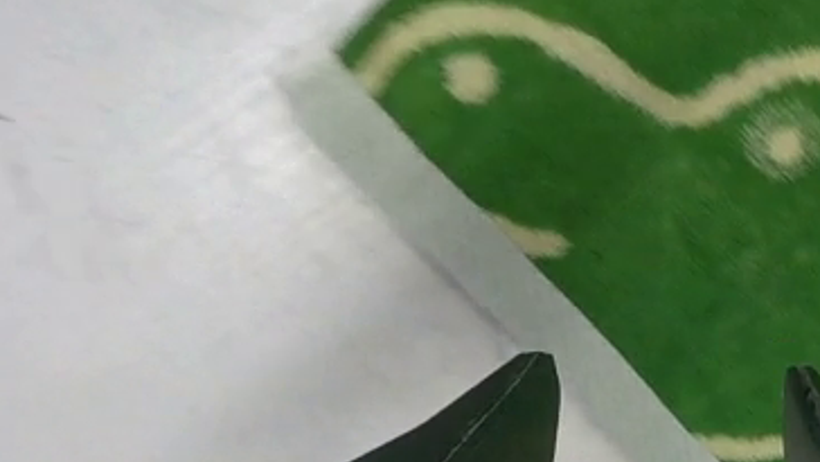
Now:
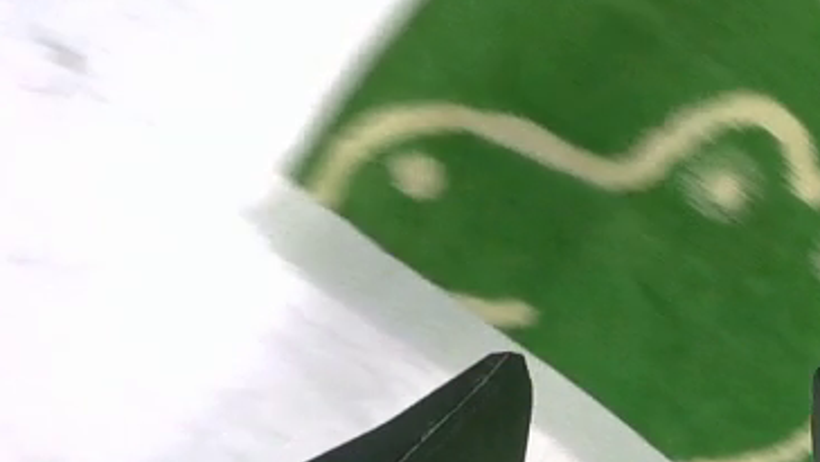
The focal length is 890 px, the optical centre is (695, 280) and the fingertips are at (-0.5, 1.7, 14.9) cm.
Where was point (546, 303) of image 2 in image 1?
[582, 237]
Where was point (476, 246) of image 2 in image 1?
[518, 164]
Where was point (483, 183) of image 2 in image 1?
[537, 98]
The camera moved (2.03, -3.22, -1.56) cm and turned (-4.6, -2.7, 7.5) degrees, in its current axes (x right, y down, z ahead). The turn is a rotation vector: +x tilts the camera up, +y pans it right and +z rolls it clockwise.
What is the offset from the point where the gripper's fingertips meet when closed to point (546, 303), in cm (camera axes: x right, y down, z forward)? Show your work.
In image 1: (582, 237)
Lens distortion: small
With the camera's turn undone = (582, 237) rotated by (4.6, 2.7, -7.5) degrees = (614, 178)
Parallax in y = 178 - 303 = -125 px
Pixels from centre = 178 - 280 = -102 px
Depth = (focal length · move down - pixels from centre · move ahead) / parallax = (890 · (-3.22) - (-102) · (-1.56)) / (-125) = (-2865.8 - 159.12) / (-125) = -3024.92 / (-125) = 24.2 cm
Right of the camera = (x - centre x) · depth / focal length = (546 - 695) · 24.2 / 890 = -4.1 cm
Down from the camera = (y - centre y) · depth / focal length = (303 - 280) · 24.2 / 890 = 0.6 cm
Offset = (right, down, depth) - fingertips = (-4.1, 0.6, 24.2) - (-0.5, 1.7, 14.9) = (-3.6, -1.1, 9.3) cm
Would closing now pinch that exact spot? no
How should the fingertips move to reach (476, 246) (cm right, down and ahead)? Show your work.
In image 1: (518, 164)
Lens distortion: small
With the camera's turn undone = (518, 164) rotated by (4.6, 2.7, -7.5) degrees = (541, 114)
Parallax in y = 114 - 246 = -132 px
Pixels from centre = 114 - 280 = -166 px
Depth = (focal length · move down - pixels from centre · move ahead) / parallax = (890 · (-3.22) - (-166) · (-1.56)) / (-132) = (-2865.8 - 258.96) / (-132) = -3124.76 / (-132) = 23.7 cm
Right of the camera = (x - centre x) · depth / focal length = (476 - 695) · 23.7 / 890 = -5.8 cm
Down from the camera = (y - centre y) · depth / focal length = (246 - 280) · 23.7 / 890 = -0.9 cm
Offset = (right, down, depth) - fingertips = (-5.8, -0.9, 23.7) - (-0.5, 1.7, 14.9) = (-5.3, -2.6, 8.8) cm
Would closing now pinch that exact spot? no
